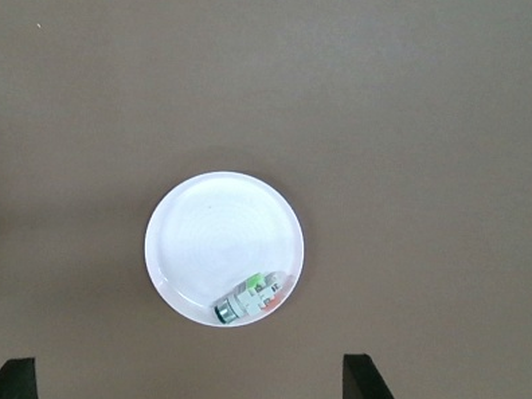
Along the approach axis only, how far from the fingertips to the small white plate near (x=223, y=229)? That'd be 44.5 cm.
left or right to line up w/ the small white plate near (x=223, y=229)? Right!
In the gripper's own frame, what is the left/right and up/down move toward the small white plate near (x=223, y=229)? You'd move 1.4 cm right and 5.4 cm down.
